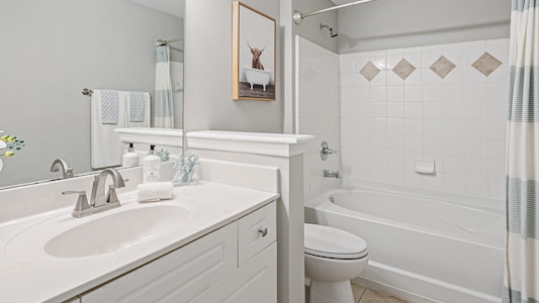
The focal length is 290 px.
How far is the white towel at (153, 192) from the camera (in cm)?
115.9
